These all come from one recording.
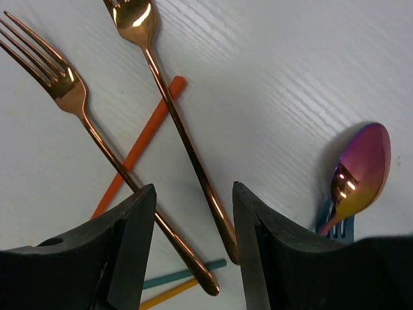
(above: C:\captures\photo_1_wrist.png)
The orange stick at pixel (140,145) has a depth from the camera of 17.2 cm.
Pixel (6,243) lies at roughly 21.0 cm from the camera.
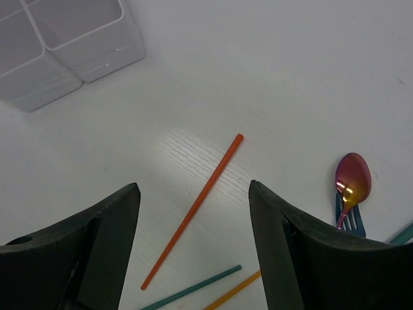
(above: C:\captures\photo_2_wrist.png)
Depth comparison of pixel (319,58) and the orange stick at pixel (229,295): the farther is pixel (319,58).
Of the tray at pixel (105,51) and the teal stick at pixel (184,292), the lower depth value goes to the teal stick.
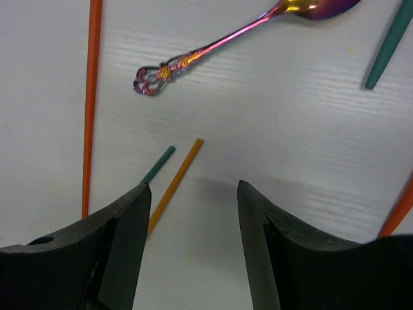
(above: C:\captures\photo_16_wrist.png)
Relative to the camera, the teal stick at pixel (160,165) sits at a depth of 20.2 cm.
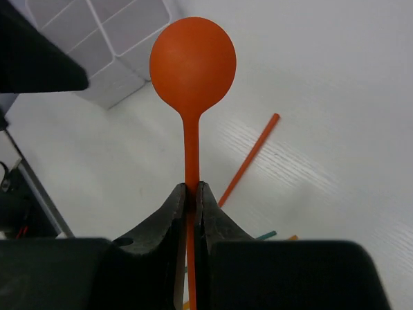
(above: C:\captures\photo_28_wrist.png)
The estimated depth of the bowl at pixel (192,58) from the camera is 12.2 cm.
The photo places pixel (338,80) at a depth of 30.1 cm.
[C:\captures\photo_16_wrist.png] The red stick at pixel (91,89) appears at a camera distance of 20.2 cm.
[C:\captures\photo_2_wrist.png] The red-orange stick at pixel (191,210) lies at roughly 28.4 cm from the camera.
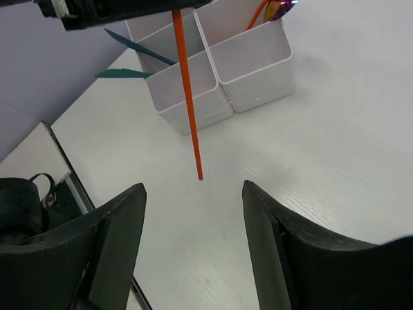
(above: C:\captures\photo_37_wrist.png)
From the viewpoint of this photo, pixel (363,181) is 29.8 cm away.
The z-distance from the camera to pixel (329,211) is 29.9 cm.
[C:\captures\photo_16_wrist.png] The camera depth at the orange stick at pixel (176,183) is 20.2 cm.
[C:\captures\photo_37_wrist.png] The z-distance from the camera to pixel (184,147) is 41.0 cm.
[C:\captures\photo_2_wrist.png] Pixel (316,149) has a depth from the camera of 28.3 cm.
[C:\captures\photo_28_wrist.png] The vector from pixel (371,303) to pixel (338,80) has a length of 31.6 cm.
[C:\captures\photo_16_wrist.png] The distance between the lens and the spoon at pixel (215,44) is 17.6 cm.
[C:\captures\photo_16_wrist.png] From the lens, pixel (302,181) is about 18.5 cm away.
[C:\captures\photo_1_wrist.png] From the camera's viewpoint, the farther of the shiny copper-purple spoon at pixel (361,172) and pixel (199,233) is pixel (199,233).
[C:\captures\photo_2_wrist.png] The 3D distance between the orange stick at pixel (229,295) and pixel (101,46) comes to 29.7 cm.
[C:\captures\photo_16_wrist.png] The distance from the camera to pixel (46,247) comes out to 6.5 cm.
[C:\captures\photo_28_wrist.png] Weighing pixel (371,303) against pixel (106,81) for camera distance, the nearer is pixel (371,303).
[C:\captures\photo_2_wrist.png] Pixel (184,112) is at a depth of 32.1 cm.
